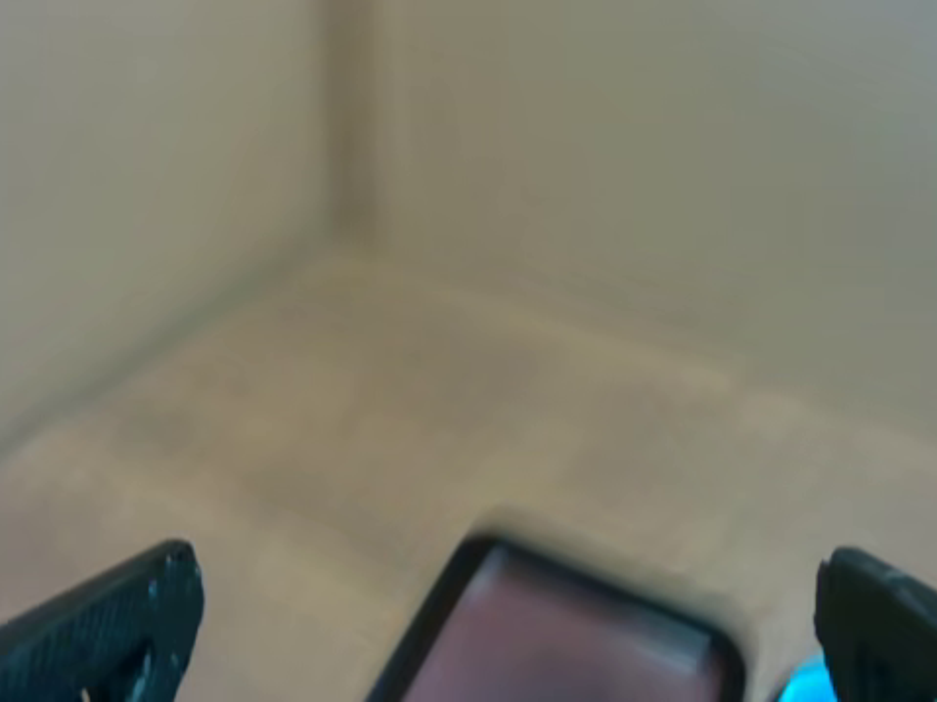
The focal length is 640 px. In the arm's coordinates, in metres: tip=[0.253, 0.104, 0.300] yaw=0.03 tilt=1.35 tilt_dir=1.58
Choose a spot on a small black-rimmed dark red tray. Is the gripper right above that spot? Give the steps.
Small black-rimmed dark red tray: at (450, 605)
Where the gripper would land: below the picture
Error right in the picture: about -0.011 m
Error up in the picture: about 0.166 m
Picture right, in the arm's axes = (cos(yaw), sin(yaw)) = (cos(0.03), sin(0.03)) = (1.000, 0.030)
Picture up, in the arm's axes = (-sin(yaw), cos(yaw)) = (-0.030, 1.000)
Move = error right * picture right + error up * picture up = -0.011 * (1.000, 0.030) + 0.166 * (-0.030, 1.000) = (-0.016, 0.166) m
New position = tip + move = (0.253, 0.104) + (-0.016, 0.166) = (0.237, 0.270) m
Length of the move = sqrt((-0.016)^2 + 0.166^2) = 0.167 m
Lined up (within 0.02 m)? 0.167 >= 0.02, so no
